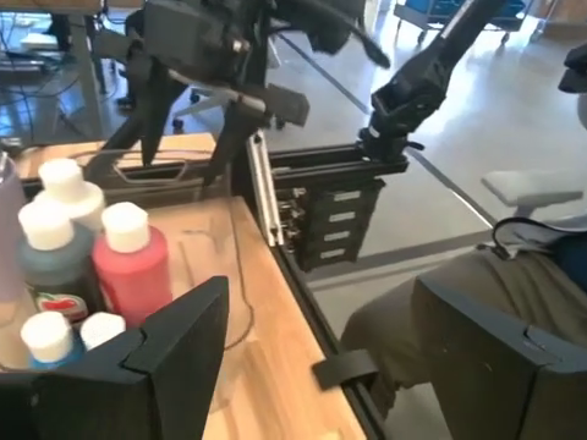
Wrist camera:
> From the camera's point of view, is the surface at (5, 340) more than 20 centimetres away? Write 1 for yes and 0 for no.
1
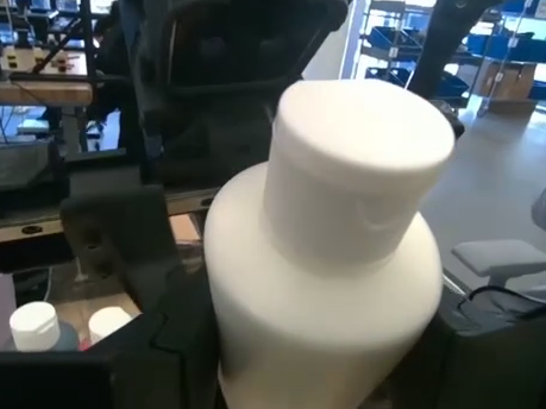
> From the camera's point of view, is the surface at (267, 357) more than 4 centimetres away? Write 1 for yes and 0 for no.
1
